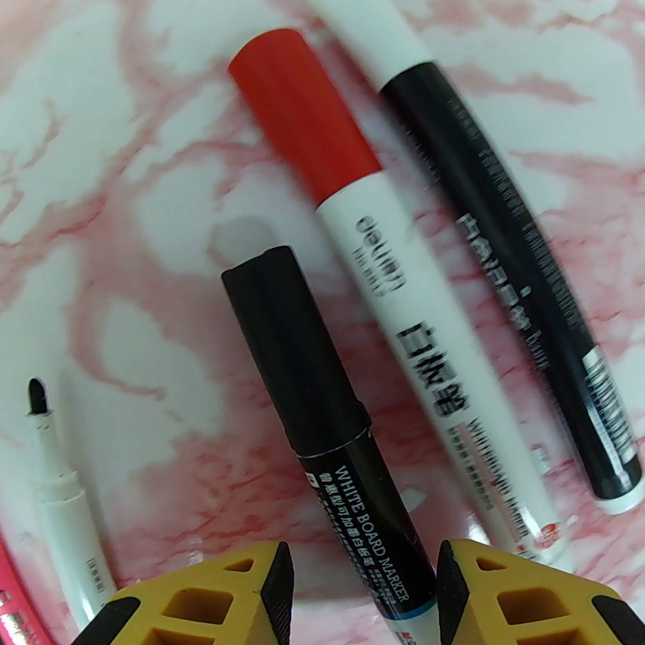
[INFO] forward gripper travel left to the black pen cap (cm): 1
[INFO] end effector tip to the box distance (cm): Box not visible.
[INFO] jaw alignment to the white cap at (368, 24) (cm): 1 to the right, 10 up
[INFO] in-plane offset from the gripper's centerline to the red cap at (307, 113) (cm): 0 to the left, 8 up
